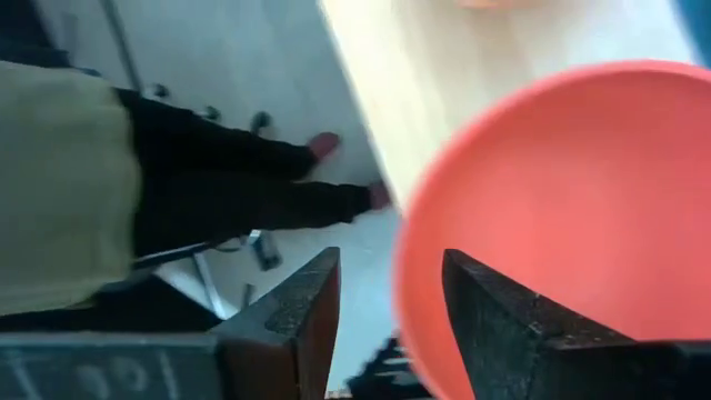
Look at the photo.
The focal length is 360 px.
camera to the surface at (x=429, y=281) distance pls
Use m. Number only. 0.168
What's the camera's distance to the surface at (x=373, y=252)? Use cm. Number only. 123.4
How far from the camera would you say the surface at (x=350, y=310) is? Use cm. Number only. 131.2
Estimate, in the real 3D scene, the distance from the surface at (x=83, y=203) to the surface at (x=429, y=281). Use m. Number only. 0.488
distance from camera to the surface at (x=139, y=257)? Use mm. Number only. 558
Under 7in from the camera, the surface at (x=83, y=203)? No
